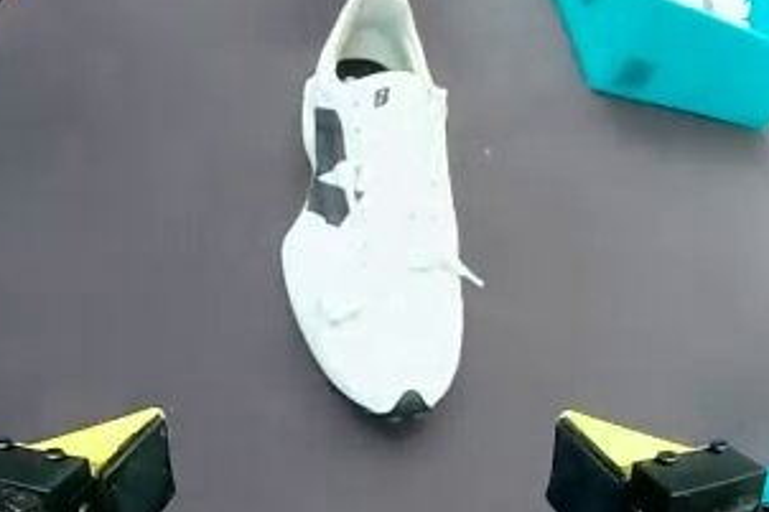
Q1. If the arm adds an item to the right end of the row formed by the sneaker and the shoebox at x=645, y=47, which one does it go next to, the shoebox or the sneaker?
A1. the shoebox

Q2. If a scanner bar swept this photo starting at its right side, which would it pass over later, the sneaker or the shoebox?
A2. the sneaker

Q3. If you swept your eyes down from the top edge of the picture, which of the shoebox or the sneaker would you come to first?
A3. the shoebox

